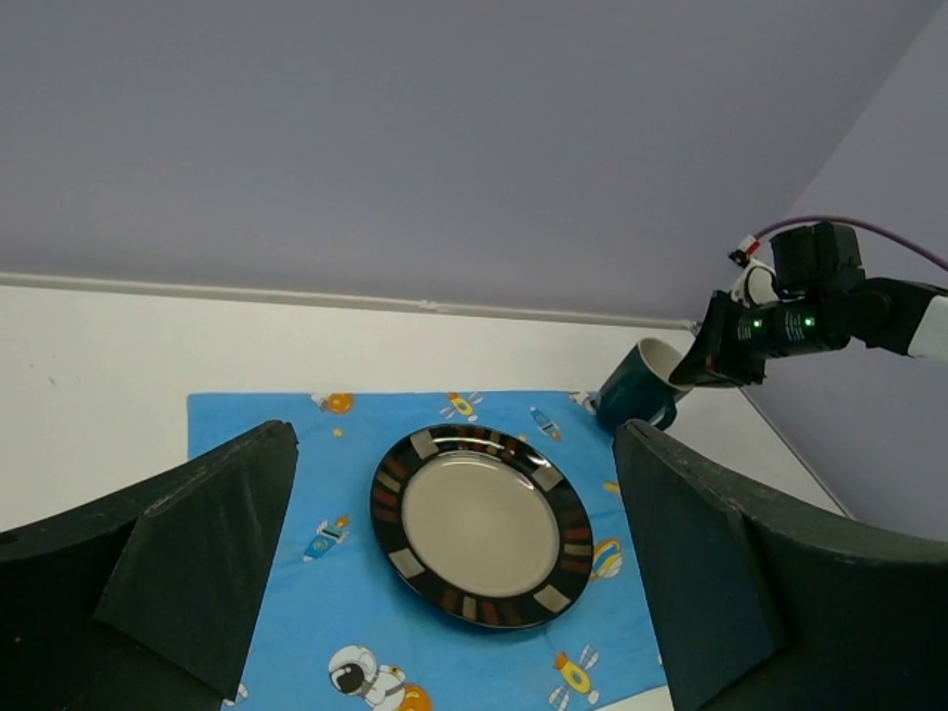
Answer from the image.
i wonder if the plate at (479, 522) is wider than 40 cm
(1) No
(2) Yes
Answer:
1
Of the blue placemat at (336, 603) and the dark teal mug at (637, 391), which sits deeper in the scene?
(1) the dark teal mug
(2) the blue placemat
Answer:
1
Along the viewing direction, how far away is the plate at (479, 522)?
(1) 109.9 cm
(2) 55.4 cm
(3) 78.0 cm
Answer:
2
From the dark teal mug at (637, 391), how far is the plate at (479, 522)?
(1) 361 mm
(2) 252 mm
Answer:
2
